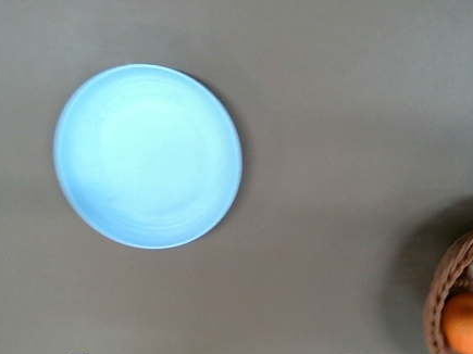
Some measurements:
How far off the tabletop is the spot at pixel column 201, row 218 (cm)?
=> About 1.6 cm.
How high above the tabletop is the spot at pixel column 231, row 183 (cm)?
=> About 1.9 cm.
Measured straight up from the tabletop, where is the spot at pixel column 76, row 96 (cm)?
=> About 2.1 cm.
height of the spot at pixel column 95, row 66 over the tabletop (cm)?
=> About 0.0 cm.
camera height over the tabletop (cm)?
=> About 46.7 cm.
